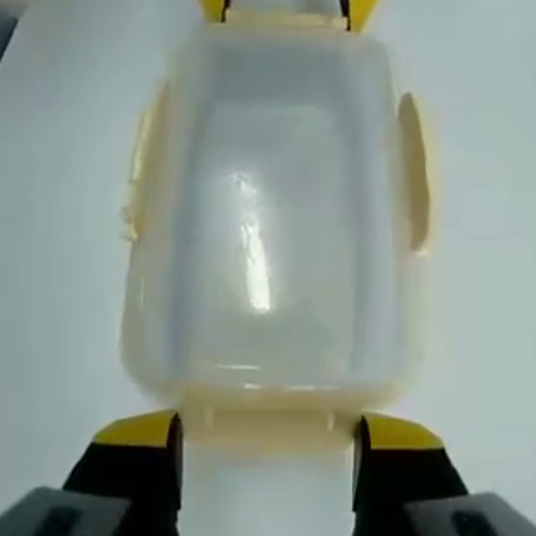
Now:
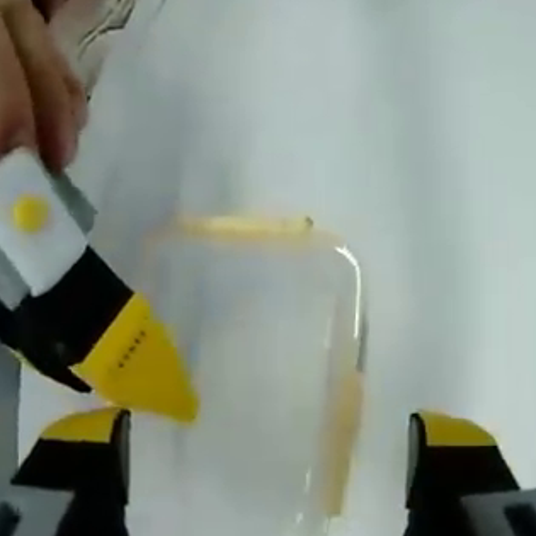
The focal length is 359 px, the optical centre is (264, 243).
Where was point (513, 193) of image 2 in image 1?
[420, 25]
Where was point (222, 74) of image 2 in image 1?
out of view
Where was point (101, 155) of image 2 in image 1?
[52, 26]
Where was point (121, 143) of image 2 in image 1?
[74, 14]
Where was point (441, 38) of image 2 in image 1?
out of view
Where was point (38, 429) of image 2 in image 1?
out of view
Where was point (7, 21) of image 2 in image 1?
moved
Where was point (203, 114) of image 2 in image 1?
out of view
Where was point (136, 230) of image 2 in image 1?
[98, 64]
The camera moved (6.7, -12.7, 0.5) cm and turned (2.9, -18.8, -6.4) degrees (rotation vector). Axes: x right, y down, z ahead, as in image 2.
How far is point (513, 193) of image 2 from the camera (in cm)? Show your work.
In image 1: (420, 25)
Lens distortion: too large to triangulate
Estimated depth: about 19.7 cm
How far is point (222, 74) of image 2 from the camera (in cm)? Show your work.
In image 1: out of view, so can't triangulate
Estimated depth: about 29.8 cm
